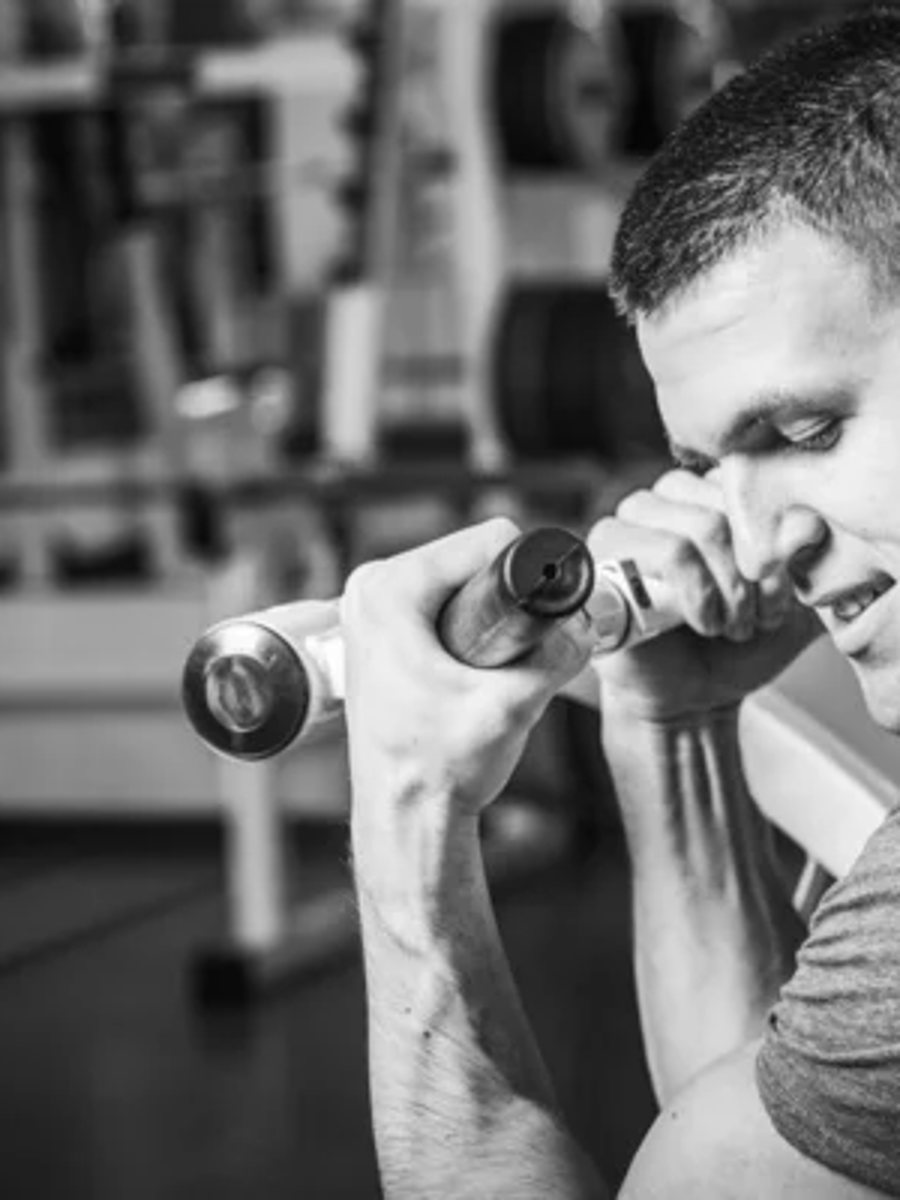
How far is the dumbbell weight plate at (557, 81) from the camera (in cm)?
402.3
